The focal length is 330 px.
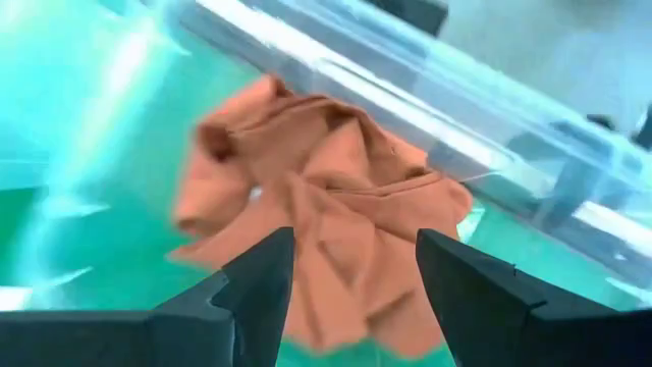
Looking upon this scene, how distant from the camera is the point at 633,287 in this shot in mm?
276

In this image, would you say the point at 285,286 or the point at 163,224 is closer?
the point at 285,286

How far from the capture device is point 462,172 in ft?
0.926

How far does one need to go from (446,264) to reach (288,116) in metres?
0.181

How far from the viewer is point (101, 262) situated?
0.960 feet

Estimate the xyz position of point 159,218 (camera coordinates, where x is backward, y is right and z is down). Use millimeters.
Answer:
(-291, -152, 30)

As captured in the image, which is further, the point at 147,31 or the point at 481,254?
the point at 147,31

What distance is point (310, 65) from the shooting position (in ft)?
0.947

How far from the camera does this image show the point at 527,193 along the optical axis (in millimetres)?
279

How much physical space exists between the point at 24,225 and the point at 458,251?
375 millimetres

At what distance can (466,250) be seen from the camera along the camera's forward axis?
0.087 metres

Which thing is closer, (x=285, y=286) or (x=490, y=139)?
(x=285, y=286)

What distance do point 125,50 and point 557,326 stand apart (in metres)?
0.357

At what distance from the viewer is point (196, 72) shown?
0.955 ft

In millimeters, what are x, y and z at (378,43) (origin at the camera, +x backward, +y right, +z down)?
(-290, 43, -125)

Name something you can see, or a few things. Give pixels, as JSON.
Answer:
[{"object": "orange towel", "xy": [326, 219]}]

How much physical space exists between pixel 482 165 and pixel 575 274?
122 millimetres

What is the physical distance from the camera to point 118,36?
0.294 metres
